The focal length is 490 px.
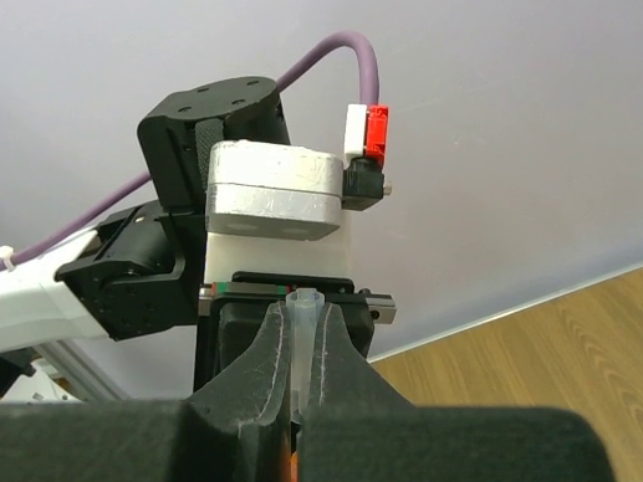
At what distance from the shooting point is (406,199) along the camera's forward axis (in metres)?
0.640

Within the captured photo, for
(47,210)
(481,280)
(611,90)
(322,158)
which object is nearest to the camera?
(322,158)

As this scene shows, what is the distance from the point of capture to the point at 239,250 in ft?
0.655

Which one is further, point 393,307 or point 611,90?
point 611,90

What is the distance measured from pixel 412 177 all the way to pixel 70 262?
1.433ft

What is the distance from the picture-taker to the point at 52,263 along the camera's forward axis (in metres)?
0.300

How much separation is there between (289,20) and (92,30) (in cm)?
21.2

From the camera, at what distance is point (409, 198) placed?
63.9cm

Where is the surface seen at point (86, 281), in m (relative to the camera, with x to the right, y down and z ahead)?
(-0.135, 0.023, 0.280)

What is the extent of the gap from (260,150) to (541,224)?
60.0cm

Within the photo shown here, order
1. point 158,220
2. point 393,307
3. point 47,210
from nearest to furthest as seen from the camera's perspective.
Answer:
point 393,307
point 158,220
point 47,210

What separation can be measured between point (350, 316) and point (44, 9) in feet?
1.728

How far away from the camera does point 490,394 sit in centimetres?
58.4

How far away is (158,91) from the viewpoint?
0.565 meters

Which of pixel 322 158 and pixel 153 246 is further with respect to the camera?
pixel 153 246

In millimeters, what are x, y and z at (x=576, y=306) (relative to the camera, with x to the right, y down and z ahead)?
(336, 86, 633)

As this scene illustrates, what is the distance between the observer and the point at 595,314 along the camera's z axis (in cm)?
60.9

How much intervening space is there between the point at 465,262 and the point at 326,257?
53.2 cm

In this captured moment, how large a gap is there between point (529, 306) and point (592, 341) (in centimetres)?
10.4

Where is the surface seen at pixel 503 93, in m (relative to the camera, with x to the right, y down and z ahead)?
(0.213, -0.173, 0.571)

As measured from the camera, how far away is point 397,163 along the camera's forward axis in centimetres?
61.4

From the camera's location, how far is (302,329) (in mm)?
123

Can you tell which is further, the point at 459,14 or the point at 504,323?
the point at 504,323
